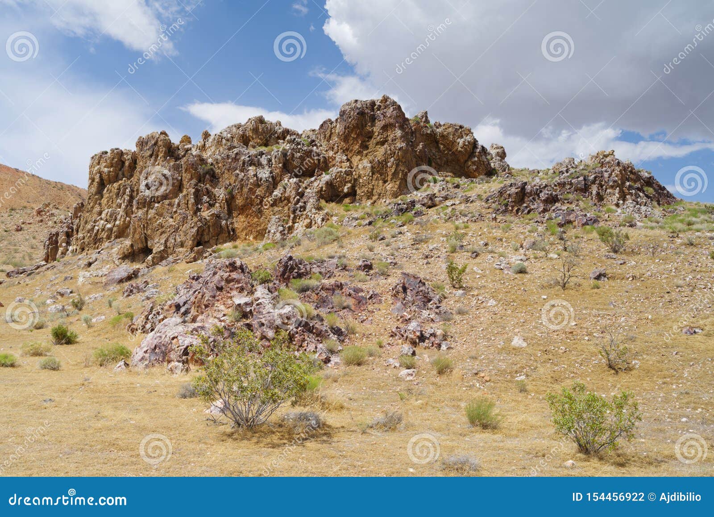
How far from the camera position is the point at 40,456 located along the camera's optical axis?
5230 mm

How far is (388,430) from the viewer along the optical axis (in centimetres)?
733

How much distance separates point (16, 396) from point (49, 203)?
229 feet

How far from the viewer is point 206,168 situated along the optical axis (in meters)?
32.2

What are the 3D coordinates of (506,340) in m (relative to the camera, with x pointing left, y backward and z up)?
(-4.51, -11.67, -2.47)

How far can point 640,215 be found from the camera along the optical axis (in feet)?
66.2

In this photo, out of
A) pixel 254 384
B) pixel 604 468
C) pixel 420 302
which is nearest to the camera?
pixel 604 468

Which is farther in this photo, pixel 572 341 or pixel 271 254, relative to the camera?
pixel 271 254

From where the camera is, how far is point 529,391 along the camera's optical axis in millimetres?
9547

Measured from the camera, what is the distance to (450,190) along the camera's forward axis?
27641 millimetres

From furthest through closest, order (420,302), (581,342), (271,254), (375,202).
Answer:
(375,202), (271,254), (420,302), (581,342)

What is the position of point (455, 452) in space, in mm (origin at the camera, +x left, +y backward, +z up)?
(-1574, -6164, -3080)

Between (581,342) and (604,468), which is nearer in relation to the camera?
(604,468)

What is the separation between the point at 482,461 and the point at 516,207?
1896 centimetres

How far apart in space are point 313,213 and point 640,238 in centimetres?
1956

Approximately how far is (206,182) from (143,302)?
1420 centimetres

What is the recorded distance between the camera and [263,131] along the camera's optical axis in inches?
1339

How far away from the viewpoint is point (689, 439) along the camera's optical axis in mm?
6715

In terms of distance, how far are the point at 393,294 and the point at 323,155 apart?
20.6 metres

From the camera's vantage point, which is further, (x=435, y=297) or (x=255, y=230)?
(x=255, y=230)

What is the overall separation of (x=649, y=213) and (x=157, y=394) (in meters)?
23.9

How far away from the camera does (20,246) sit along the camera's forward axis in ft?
159

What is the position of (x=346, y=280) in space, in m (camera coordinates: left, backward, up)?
(0.45, -16.56, -0.95)
